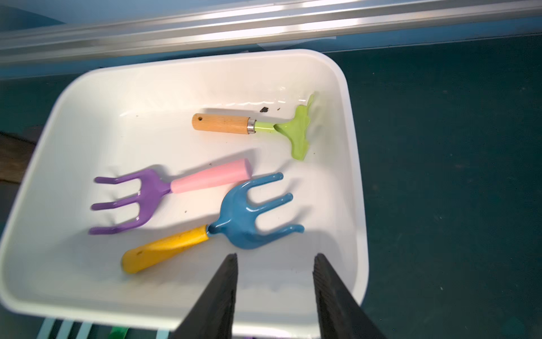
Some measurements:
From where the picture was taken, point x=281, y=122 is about 26.8 centimetres away.
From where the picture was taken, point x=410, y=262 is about 20.9 centimetres away.
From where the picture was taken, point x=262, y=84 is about 24.9 centimetres away.
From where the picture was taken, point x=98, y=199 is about 25.8 centimetres away.
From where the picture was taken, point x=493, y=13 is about 21.0 centimetres away.
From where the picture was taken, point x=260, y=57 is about 22.1 centimetres away.
